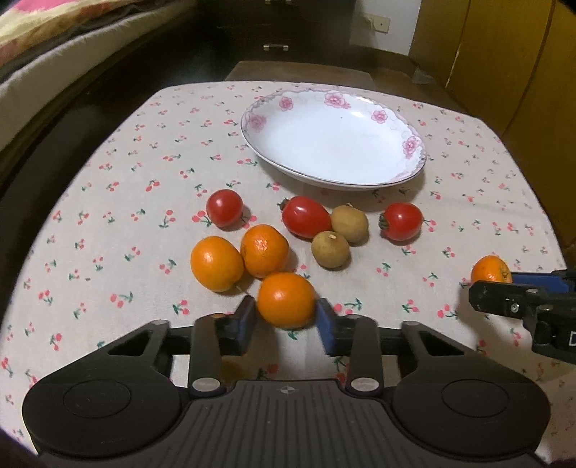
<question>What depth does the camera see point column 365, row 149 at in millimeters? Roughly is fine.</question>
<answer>273</answer>
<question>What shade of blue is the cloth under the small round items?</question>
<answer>It isn't blue; it's white with a floral print.</answer>
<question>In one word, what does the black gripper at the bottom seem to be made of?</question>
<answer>Plastic</answer>
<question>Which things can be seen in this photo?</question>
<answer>Floral plate, small round fruit-like items, patterned cloth, black gripper, wall socket</answer>
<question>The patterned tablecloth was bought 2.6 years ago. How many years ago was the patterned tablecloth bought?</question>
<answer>The patterned tablecloth was bought 2.6 years ago.</answer>
